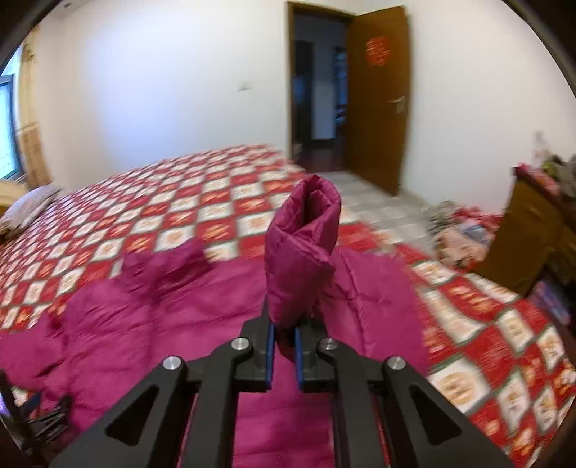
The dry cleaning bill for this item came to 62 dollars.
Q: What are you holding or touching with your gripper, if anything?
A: Purple fabric
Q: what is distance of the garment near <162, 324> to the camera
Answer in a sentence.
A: The camera's distance to the garment near <162, 324> comes out to 25.4 centimetres.
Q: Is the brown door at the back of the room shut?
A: No
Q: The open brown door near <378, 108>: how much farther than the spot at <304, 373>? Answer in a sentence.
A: From the camera, the open brown door near <378, 108> is more distant than the spot at <304, 373> by 167.2 centimetres.
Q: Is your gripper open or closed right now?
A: Mostly closed
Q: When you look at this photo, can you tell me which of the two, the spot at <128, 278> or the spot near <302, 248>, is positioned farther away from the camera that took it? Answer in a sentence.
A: Between the spot at <128, 278> and the spot near <302, 248>, the object deeper in the scene is the spot at <128, 278>.
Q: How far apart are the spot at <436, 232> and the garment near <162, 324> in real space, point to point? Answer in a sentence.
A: The vector from the spot at <436, 232> to the garment near <162, 324> has a length of 171.4 centimetres.
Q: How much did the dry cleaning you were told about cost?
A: 62 dollars
